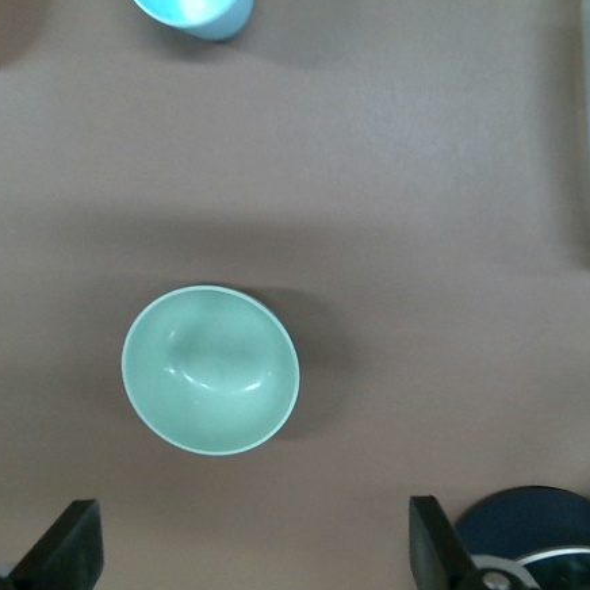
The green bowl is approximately 13 centimeters in width.
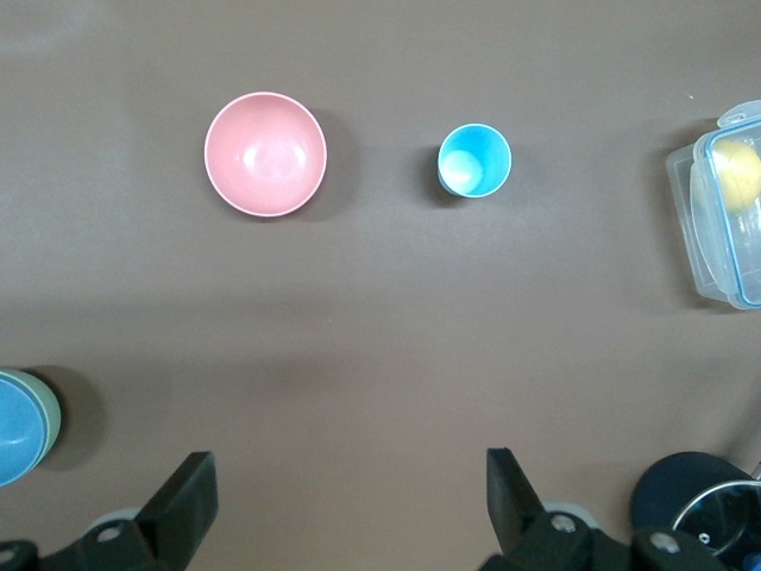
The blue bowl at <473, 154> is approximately 8 centimeters in width.
